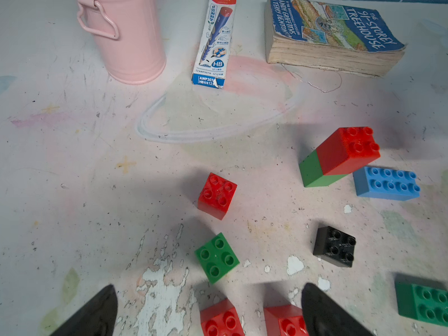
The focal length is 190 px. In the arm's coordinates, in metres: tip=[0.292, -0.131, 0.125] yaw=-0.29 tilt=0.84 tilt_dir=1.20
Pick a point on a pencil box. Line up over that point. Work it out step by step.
Pencil box: at (212, 43)
Where the gripper would land: (198, 271)
Error right in the picture ≈ 0.014 m
Error up in the picture ≈ 0.310 m
Picture right, in the arm's axes = (cos(yaw), sin(yaw)) = (cos(-0.29), sin(-0.29)) = (0.958, -0.286)
Picture up, in the arm's axes = (-sin(yaw), cos(yaw)) = (0.286, 0.958)
Move = error right × picture right + error up × picture up = 0.014 × (0.958, -0.286) + 0.310 × (0.286, 0.958) = (0.102, 0.293) m
Target = tip + move = (0.292, -0.131) + (0.102, 0.293) = (0.394, 0.162) m
Distance to move = √(0.102² + 0.293²) = 0.310 m
Lined up before moving (within 0.02 m)? 0.310 ≥ 0.02, so no
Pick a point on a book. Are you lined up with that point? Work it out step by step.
Book: at (333, 29)
Where the gripper would land: (198, 271)
Error right in the picture ≈ 0.207 m
Error up in the picture ≈ 0.334 m
Picture right, in the arm's axes = (cos(yaw), sin(yaw)) = (cos(-0.29), sin(-0.29)) = (0.958, -0.286)
Picture up, in the arm's axes = (-sin(yaw), cos(yaw)) = (0.286, 0.958)
Move = error right × picture right + error up × picture up = 0.207 × (0.958, -0.286) + 0.334 × (0.286, 0.958) = (0.294, 0.261) m
Target = tip + move = (0.292, -0.131) + (0.294, 0.261) = (0.586, 0.130) m
Distance to move = √(0.294² + 0.261²) = 0.393 m
Lined up (within 0.02 m)? 0.393 ≥ 0.02, so no
